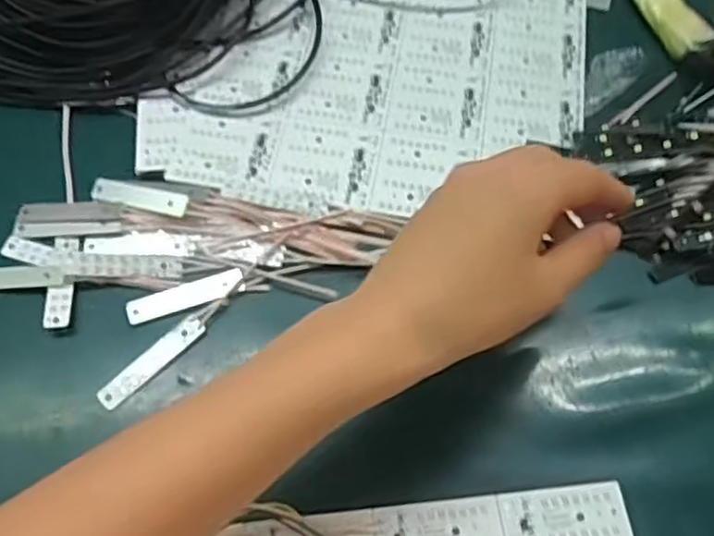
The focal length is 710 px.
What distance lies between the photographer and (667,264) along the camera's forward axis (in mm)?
380

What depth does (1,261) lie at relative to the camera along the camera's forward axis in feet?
1.23

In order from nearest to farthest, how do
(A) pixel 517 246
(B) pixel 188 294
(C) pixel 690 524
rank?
(A) pixel 517 246
(C) pixel 690 524
(B) pixel 188 294

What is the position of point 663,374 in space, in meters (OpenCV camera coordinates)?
(0.152, 0.053, 0.352)

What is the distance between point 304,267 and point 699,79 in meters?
0.27

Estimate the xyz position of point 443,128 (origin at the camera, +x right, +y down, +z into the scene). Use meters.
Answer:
(0.050, -0.081, 0.413)

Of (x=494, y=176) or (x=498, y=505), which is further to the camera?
(x=498, y=505)

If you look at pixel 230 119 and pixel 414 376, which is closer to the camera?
pixel 414 376

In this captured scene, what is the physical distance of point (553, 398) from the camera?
349 millimetres

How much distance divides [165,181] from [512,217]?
21.2cm

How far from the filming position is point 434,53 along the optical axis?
442 mm

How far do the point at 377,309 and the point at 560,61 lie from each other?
0.850 feet

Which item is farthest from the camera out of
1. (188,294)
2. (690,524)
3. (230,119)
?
(230,119)

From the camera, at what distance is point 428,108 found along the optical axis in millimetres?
420

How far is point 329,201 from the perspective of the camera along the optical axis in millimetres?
386

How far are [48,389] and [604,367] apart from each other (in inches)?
10.80

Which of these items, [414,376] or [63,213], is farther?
[63,213]

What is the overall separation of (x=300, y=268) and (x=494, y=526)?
0.516 ft

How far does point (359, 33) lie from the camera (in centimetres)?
44.6

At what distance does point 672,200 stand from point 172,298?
10.65 inches

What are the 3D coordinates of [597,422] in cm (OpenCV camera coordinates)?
(11.5, 7.4, 33.8)

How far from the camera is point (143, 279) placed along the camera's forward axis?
1.216ft

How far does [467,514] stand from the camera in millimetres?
321
